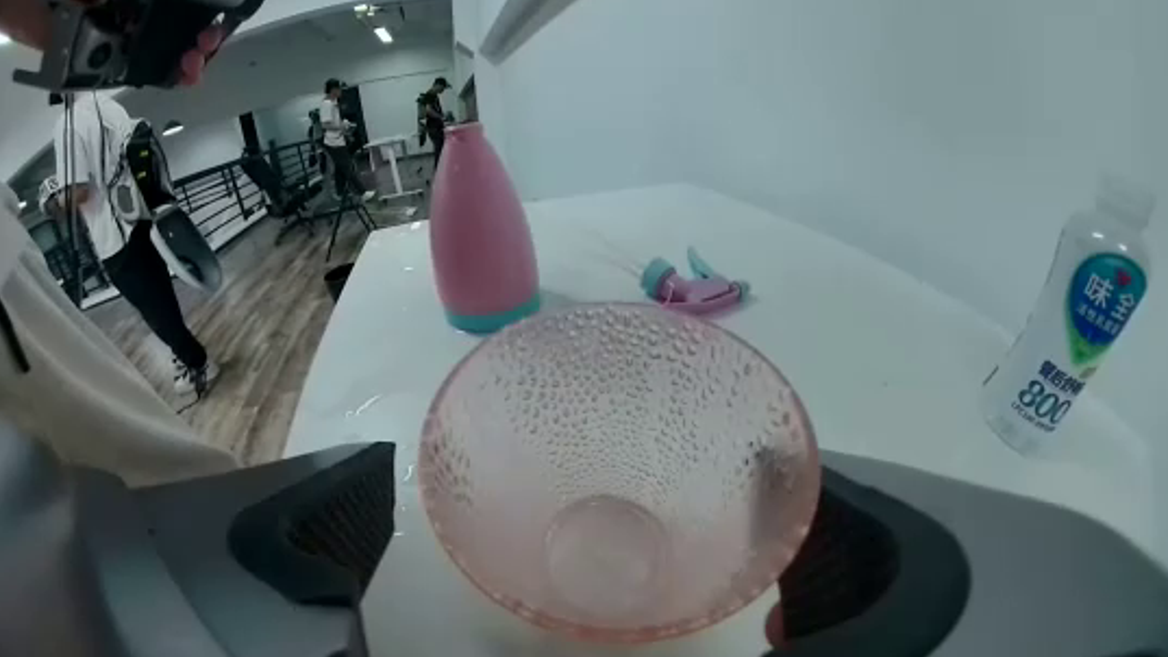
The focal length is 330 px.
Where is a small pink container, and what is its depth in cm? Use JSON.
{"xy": [479, 233], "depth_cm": 22.3}
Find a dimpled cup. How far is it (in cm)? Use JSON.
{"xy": [620, 468], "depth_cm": 9.4}
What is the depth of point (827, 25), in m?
0.315
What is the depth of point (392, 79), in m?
4.683
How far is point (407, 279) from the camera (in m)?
0.324
